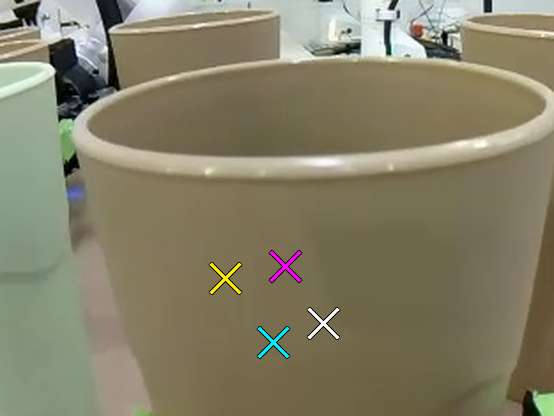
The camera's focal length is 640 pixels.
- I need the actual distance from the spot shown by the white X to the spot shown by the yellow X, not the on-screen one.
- ~1.3 centimeters.
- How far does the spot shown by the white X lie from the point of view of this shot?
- ~7.7 centimeters.
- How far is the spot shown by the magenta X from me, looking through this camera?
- ~7.2 centimeters.
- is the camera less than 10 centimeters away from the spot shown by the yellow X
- Yes.
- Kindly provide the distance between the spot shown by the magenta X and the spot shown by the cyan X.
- ~1.3 centimeters.
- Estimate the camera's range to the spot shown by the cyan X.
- ~7.9 centimeters.
